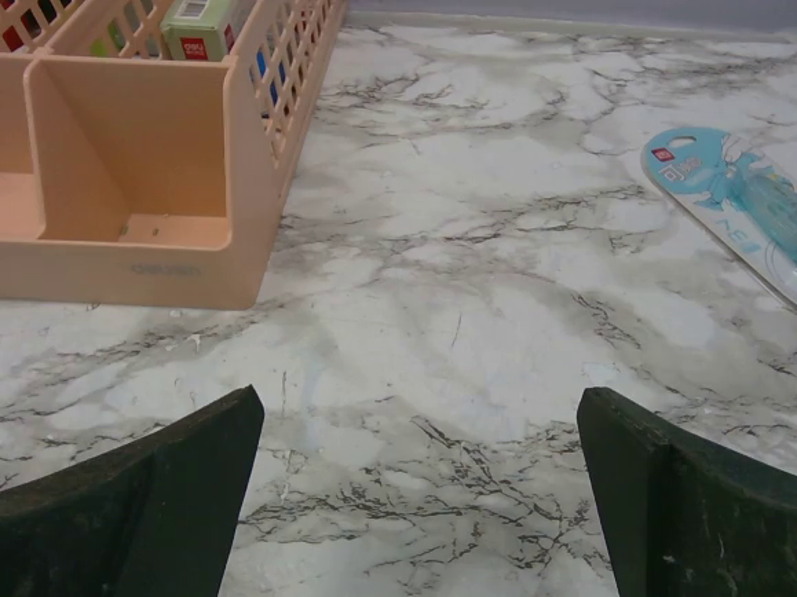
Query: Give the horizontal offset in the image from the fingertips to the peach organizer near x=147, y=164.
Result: left: 0.137 m
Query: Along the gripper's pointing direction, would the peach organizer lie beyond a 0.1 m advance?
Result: yes
